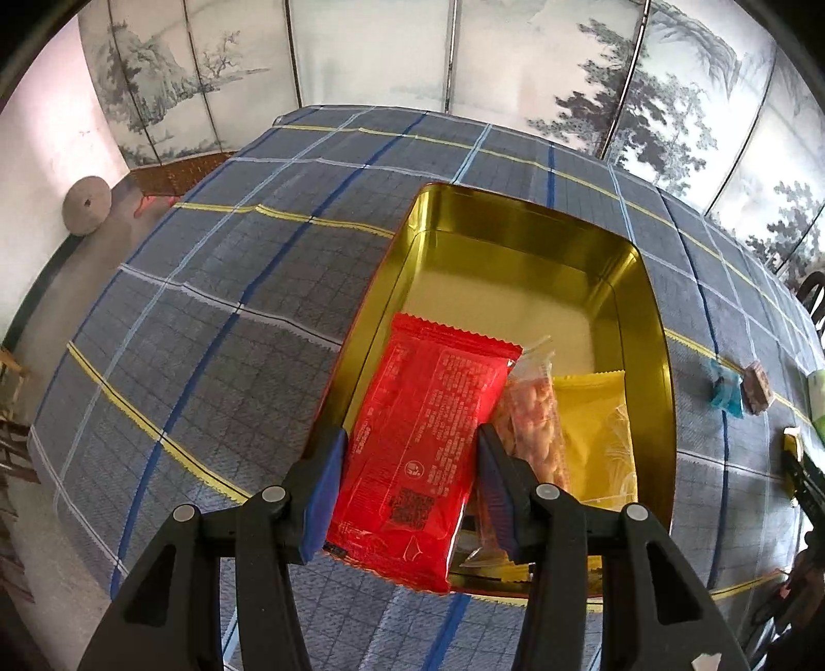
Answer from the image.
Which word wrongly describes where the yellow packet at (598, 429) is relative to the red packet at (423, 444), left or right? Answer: Left.
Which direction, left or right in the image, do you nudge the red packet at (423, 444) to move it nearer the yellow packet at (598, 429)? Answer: Right.
